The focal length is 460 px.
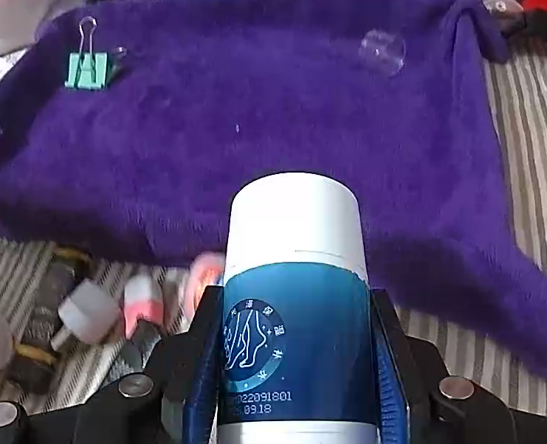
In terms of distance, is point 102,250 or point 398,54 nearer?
point 102,250

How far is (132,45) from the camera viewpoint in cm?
33.6

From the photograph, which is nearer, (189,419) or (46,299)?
(189,419)

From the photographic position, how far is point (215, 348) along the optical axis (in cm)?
9.3

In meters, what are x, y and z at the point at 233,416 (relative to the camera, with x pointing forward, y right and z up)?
(0.086, -0.008, -0.039)

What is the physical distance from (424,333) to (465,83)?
13.0 centimetres

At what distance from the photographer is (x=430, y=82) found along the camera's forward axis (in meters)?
0.26

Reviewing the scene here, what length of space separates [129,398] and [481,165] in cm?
16.4

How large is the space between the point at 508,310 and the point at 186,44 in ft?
0.94

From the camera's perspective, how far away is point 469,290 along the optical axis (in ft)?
0.51

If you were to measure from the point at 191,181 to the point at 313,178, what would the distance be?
0.454ft

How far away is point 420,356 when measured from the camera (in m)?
0.09

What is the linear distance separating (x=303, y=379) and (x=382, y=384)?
1.7cm

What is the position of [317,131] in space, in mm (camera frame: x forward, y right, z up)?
(245, 24, 50)

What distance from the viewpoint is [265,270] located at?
98mm

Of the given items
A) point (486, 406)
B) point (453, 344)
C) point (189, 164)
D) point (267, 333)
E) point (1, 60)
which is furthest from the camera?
point (1, 60)

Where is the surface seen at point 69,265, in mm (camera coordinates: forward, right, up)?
(209, -101, -23)

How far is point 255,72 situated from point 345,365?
0.24 meters

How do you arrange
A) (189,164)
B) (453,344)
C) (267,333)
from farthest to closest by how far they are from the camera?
(189,164), (453,344), (267,333)

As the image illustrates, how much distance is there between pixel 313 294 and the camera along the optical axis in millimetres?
92

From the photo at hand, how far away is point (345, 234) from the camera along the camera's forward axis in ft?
0.34

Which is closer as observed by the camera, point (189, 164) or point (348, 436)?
point (348, 436)

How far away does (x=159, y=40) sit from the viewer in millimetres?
329
